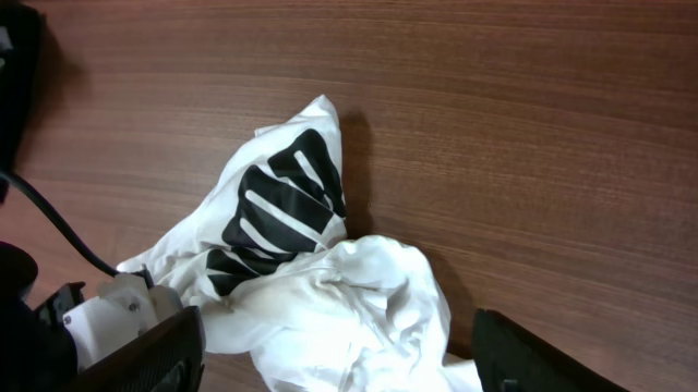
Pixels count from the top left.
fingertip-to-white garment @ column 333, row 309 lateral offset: 10 millimetres left
